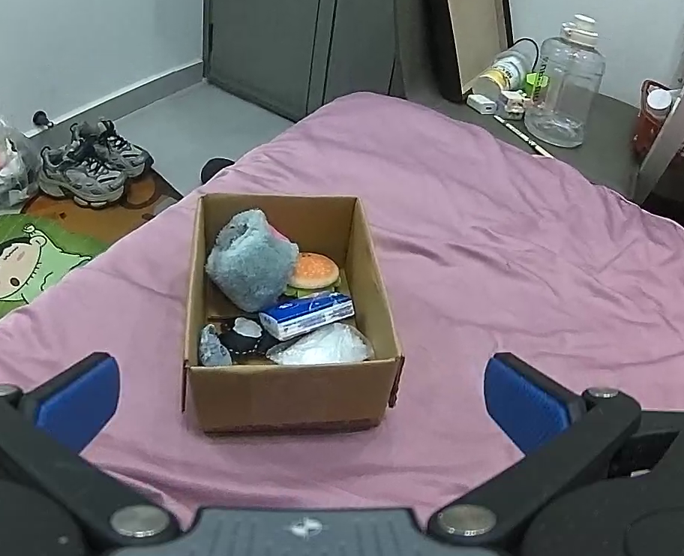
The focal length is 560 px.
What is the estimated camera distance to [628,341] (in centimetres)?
53.5

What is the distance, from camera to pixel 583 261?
0.627m

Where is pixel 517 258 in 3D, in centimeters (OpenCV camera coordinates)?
(19.8, -1.9, 61.0)

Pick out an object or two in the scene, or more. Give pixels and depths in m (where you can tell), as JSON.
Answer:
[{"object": "blue tissue pack", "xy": [307, 314], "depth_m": 0.464}, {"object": "small dark toy", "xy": [239, 338], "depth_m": 0.472}, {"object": "clear bag", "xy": [327, 347]}, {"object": "grey plush", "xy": [252, 259], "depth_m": 0.455}, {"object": "bed", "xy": [535, 265], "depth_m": 0.607}, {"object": "burger toy", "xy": [314, 270], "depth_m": 0.518}]

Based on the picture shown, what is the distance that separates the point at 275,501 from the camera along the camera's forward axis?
38.5 cm

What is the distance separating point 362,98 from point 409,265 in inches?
14.36

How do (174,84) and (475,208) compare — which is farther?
(174,84)

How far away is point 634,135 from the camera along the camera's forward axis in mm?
967

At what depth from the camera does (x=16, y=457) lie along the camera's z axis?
68mm

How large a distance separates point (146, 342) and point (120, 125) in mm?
1263

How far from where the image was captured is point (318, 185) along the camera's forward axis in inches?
26.29

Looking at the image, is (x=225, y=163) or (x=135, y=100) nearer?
(x=225, y=163)

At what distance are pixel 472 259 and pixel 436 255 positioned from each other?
0.040 meters

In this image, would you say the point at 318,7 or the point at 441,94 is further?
the point at 318,7

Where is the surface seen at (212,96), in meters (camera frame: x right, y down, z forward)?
(-0.423, -0.593, 1.730)

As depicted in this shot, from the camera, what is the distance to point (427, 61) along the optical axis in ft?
3.078

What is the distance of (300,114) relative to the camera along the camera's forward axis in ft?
5.417

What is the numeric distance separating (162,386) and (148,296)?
0.341 feet
